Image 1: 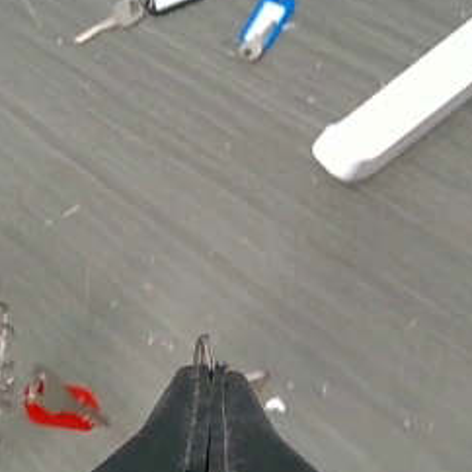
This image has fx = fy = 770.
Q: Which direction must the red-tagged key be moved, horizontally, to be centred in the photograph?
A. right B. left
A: A.
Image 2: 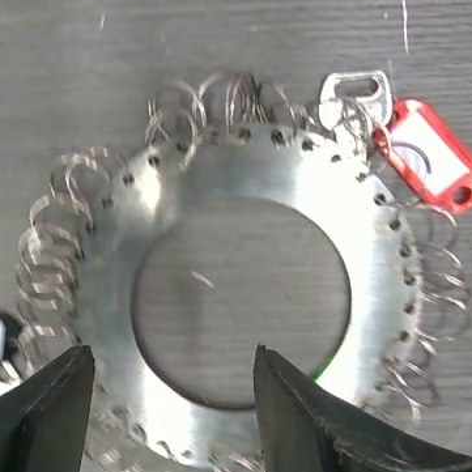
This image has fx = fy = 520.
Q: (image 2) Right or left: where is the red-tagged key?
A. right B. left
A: A.
